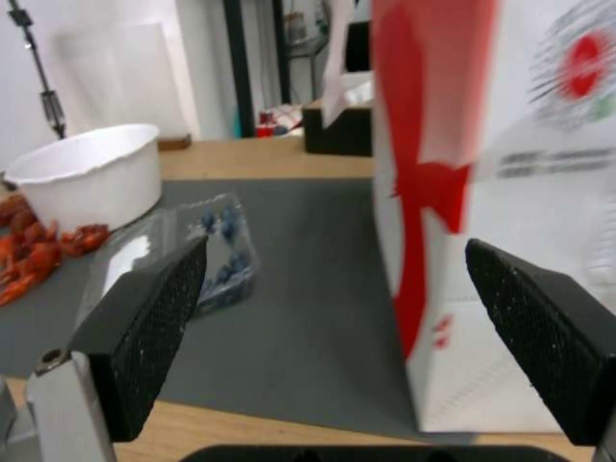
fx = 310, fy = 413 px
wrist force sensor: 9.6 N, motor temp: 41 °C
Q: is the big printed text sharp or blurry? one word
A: Blurry
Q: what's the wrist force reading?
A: The wrist force sensor reads 9.6 N.
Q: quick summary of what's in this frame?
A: A gripper faces a table with a dark gray mat holding a tall red-and-white package, a clear plastic container with dark blue items, a white tub and some reddish-orange items.
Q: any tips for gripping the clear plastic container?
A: Grip it gently by the sides so the thin plastic doesn't crush.
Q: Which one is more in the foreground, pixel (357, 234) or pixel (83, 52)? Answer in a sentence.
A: Pretty sure it's pixel (357, 234).
